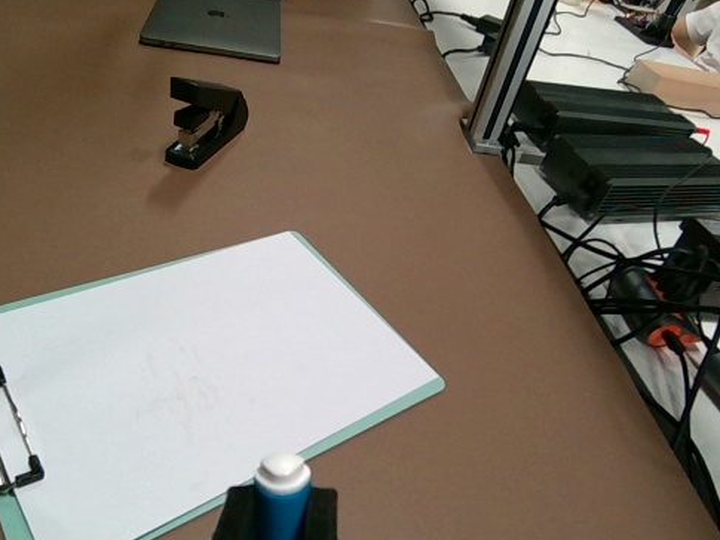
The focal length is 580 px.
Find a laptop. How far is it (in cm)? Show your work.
Pixel: (198, 18)
Endpoints: (150, 12), (280, 30)
Apparent span = sqrt((280 - 150)^2 + (30 - 12)^2) = 131 px
Physical span ≈ 20.9 cm
Distance = focal length * physical span / apparent span = 580 * 20.9 / 131 = 92.5 cm
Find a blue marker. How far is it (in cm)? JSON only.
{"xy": [281, 481], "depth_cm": 14.3}
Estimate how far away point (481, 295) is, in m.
0.543
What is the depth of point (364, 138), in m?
0.742
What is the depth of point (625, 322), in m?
0.564
